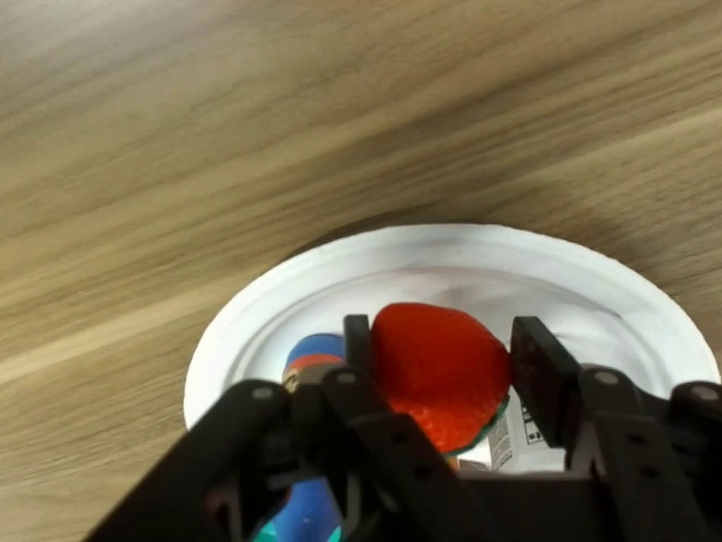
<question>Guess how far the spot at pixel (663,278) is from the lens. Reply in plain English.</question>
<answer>The camera is separated from the spot at pixel (663,278) by 20.8 cm.</answer>
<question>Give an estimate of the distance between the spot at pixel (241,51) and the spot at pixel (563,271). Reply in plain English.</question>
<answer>The straight-line distance between the spot at pixel (241,51) and the spot at pixel (563,271) is 12.5 cm.</answer>
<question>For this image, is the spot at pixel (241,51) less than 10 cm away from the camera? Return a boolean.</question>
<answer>False</answer>
